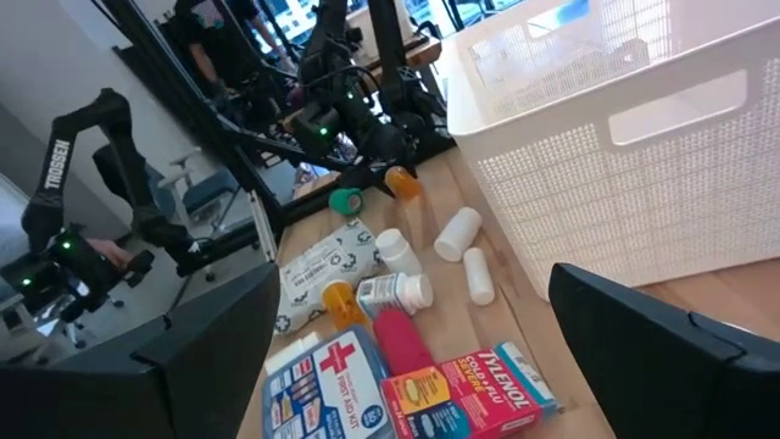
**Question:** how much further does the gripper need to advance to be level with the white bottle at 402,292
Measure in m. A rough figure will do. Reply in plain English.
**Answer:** The approach depth from the fingertips to the white bottle at 402,292 is about 0.30 m.

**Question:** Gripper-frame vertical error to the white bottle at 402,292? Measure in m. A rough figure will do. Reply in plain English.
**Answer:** For the arm to point straight at the white bottle at 402,292, its up/down shift in gripper coordinates is 0.18 m down.

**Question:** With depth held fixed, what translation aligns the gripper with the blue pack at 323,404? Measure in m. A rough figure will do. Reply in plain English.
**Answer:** Lining the jaws up with the blue pack at 323,404 requires a translation of 0.07 m to the left and 0.23 m down.

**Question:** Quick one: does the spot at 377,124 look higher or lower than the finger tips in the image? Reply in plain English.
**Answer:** The spot at 377,124 is higher in the image.

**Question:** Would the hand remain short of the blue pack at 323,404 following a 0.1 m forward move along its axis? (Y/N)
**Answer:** Y

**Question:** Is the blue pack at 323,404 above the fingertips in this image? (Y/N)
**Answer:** N.

